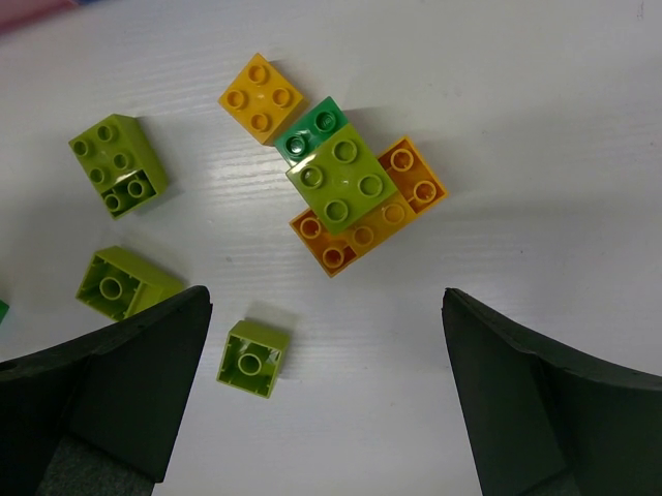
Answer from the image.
Tell me if the green brick near column 116, row 155 is wider than 9 centimeters. -> No
How far is the green brick near column 116, row 155 from me, looking through this camera? -> 21.1 centimeters
